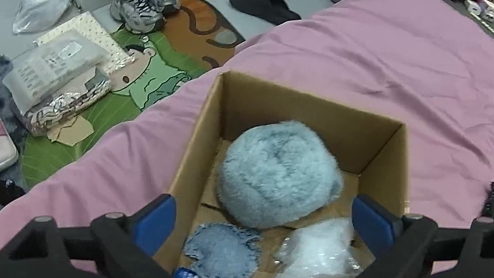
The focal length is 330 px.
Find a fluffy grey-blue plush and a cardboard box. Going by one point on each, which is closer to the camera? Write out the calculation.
Fluffy grey-blue plush: pixel (277, 174), depth: about 22.6 cm
Cardboard box: pixel (367, 144), depth: about 26.7 cm
Compare the depths: 22.6 < 26.7
Answer: fluffy grey-blue plush
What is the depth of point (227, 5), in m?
1.20
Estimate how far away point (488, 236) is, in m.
0.08
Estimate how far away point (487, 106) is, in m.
0.41
